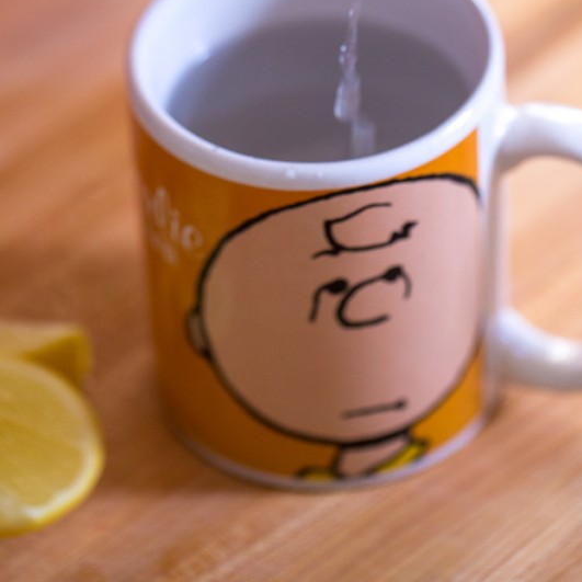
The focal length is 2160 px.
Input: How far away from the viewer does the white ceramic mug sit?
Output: 18.7 in
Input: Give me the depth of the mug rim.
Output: 18.3 in
